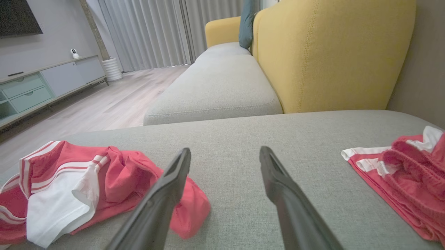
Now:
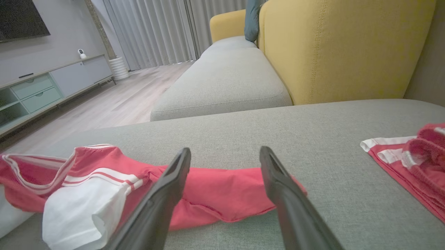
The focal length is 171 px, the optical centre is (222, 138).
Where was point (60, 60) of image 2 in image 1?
[52, 60]
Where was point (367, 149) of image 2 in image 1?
[347, 158]
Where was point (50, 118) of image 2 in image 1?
[39, 118]
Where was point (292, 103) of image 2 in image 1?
[283, 111]
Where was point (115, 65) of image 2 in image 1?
[109, 66]
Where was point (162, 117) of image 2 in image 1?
[155, 121]
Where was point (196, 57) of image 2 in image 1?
[191, 61]
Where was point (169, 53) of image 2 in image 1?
[163, 56]
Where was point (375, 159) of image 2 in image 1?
[354, 167]
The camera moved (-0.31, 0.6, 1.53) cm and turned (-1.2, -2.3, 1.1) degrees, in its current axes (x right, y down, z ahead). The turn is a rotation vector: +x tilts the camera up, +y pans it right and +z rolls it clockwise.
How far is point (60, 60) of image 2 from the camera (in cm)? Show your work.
Same point in image 1: (52, 60)
Lens distortion: too large to triangulate
Estimated depth ≈ 233.4 cm
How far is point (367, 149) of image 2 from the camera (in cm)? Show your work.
Same point in image 1: (347, 158)
Lens distortion: small
Without the rotation = (347, 158) rotated by (1.2, 2.3, -1.1) degrees = (358, 152)
Parallax in x = 358 - 367 = -9 px, too small to triangulate
Estimated depth ≈ 25.1 cm
